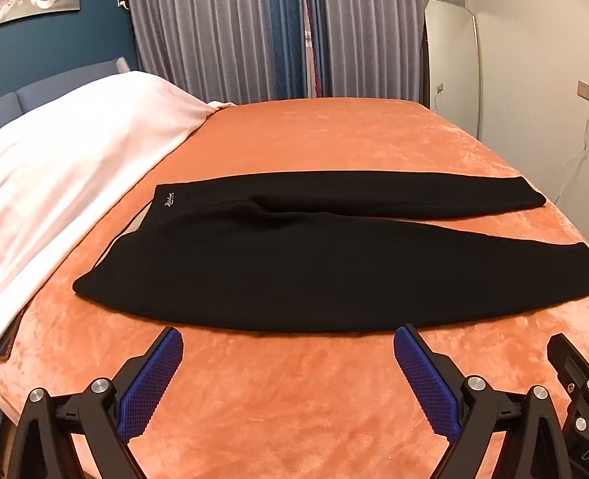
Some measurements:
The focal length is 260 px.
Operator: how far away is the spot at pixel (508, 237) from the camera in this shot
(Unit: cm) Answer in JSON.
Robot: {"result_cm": 36.8}
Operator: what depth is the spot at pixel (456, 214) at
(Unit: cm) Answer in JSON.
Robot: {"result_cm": 41.2}
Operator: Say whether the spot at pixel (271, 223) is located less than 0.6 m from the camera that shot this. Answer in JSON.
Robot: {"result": true}
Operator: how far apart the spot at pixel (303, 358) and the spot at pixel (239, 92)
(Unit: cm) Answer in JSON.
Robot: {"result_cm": 215.6}
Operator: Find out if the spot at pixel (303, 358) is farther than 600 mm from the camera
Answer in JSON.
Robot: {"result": false}
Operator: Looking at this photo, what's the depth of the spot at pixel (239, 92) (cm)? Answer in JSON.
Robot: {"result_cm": 189.9}
